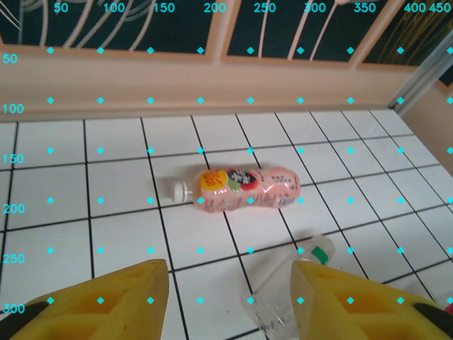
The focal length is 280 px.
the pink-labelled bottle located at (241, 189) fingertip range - 0.325 m
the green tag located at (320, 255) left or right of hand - Right
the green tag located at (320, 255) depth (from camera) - 0.401 m
